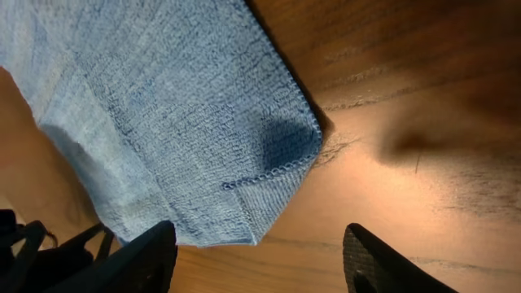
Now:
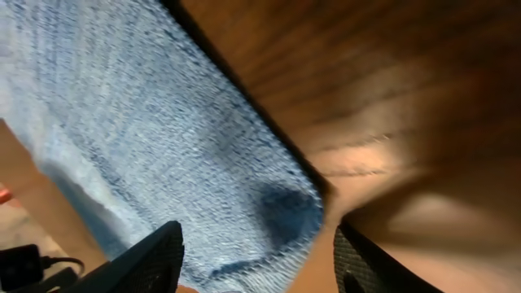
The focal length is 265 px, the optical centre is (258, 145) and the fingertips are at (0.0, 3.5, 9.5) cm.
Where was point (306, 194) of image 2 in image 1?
[310, 130]
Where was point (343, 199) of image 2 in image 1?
[340, 133]
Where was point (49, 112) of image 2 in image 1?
[73, 62]
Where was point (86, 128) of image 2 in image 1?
[110, 78]
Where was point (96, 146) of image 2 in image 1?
[115, 97]
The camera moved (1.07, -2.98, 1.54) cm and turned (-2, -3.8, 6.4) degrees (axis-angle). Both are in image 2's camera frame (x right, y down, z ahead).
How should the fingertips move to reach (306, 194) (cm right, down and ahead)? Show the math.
Match in image 1: (310, 130)
Lens distortion: small
Without the rotation = (310, 130) rotated by (2, 3.8, -6.4) degrees = (326, 114)
Shift in y = 114 - 194 = -80 px
Pixels from centre = 114 - 145 = -31 px
Depth = (focal length * move down - pixels from centre * move ahead) / shift = (265 * (-2.98) - (-31) * 1.54) / (-80) = (-789.7 - (-47.74)) / (-80) = -741.96 / (-80) = 9.3 cm
Right of the camera = (x - centre x) * depth / focal length = (306 - 258) * 9.3 / 265 = 1.7 cm
Down from the camera = (y - centre y) * depth / focal length = (194 - 145) * 9.3 / 265 = 1.7 cm
Offset = (right, down, depth) - fingertips = (1.7, 1.7, 9.3) - (0.0, 3.5, 9.5) = (1.7, -1.8, -0.2) cm
Would the fingertips close on that exact spot? maybe
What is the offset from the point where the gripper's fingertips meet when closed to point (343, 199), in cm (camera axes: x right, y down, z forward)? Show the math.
Match in image 1: (340, 133)
Lens distortion: small
Without the rotation = (340, 133) rotated by (2, 3.8, -6.4) degrees = (357, 113)
Shift in y = 113 - 199 = -86 px
Pixels from centre = 113 - 145 = -32 px
Depth = (focal length * move down - pixels from centre * move ahead) / shift = (265 * (-2.98) - (-32) * 1.54) / (-86) = (-789.7 - (-49.28)) / (-86) = -740.42 / (-86) = 8.6 cm
Right of the camera = (x - centre x) * depth / focal length = (343 - 258) * 8.6 / 265 = 2.8 cm
Down from the camera = (y - centre y) * depth / focal length = (199 - 145) * 8.6 / 265 = 1.8 cm
Offset = (right, down, depth) - fingertips = (2.8, 1.8, 8.6) - (0.0, 3.5, 9.5) = (2.8, -1.7, -0.9) cm
Would the fingertips close on that exact spot? no
